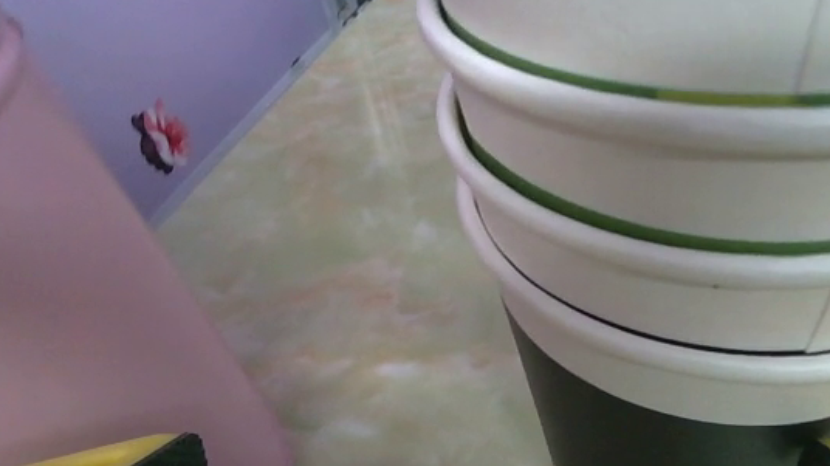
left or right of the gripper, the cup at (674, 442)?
right
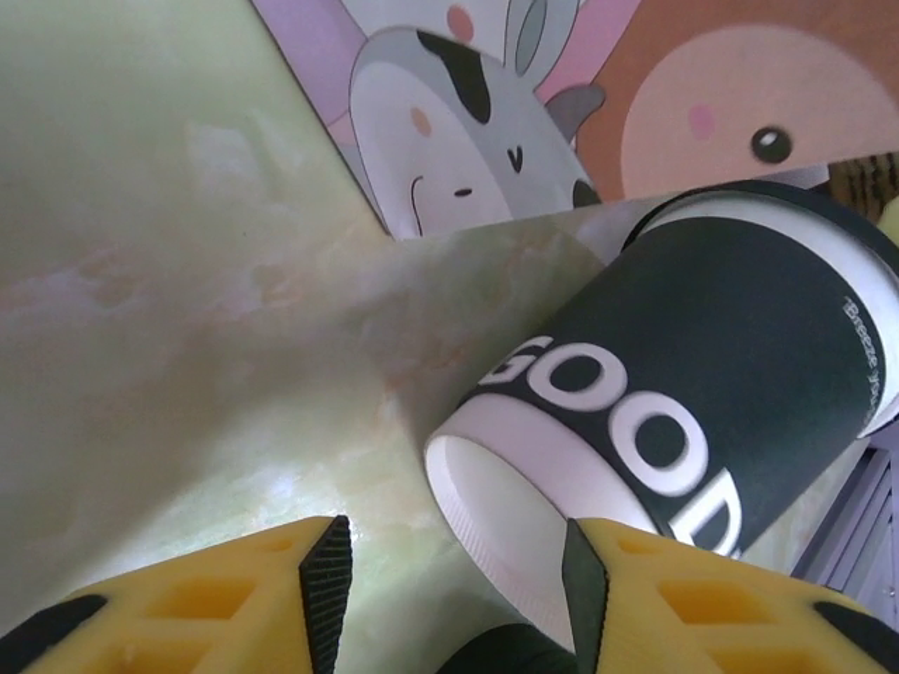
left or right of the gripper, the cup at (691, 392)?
right
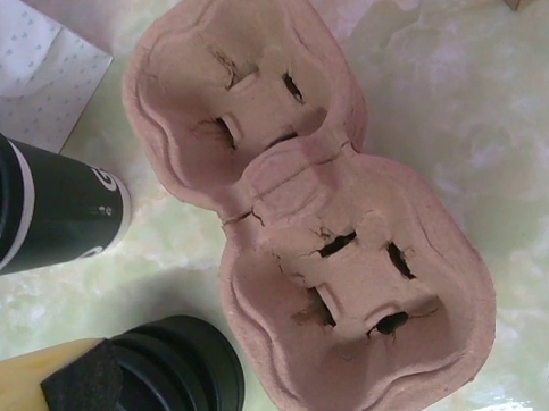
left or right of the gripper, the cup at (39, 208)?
left
